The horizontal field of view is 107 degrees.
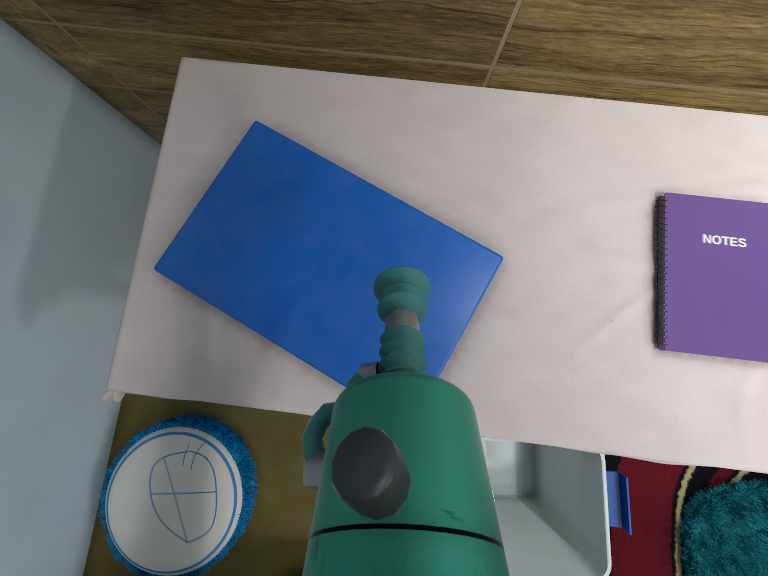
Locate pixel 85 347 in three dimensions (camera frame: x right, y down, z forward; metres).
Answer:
(-0.685, 0.137, 0.657)

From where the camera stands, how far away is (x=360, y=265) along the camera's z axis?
367mm

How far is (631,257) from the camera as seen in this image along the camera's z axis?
1.263ft

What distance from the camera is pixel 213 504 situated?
65.7 cm

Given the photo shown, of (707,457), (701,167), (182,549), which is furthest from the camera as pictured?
(182,549)

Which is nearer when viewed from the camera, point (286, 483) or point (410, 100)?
point (410, 100)

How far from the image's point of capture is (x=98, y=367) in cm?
69.2

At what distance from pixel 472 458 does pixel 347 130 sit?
0.445 metres

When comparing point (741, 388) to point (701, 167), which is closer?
point (741, 388)

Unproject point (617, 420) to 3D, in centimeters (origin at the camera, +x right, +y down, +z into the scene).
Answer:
(29.5, 16.7, 36.1)

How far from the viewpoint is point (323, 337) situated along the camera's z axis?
35.6cm

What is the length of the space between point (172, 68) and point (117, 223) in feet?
1.309

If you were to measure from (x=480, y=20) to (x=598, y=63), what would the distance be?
7.57 inches

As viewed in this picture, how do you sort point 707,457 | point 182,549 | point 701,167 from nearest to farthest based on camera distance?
1. point 707,457
2. point 701,167
3. point 182,549

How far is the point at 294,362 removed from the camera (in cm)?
37.3

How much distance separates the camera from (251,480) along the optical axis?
70.7 cm

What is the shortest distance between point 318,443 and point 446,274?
30.7 cm

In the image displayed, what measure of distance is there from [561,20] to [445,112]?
174 mm

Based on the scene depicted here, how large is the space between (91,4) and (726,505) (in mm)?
1583

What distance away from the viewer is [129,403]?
30.08 inches

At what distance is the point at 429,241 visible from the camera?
37.0cm

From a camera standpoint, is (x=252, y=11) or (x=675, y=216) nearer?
(x=675, y=216)

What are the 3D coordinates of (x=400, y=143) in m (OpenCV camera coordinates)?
(0.024, -0.206, 0.409)
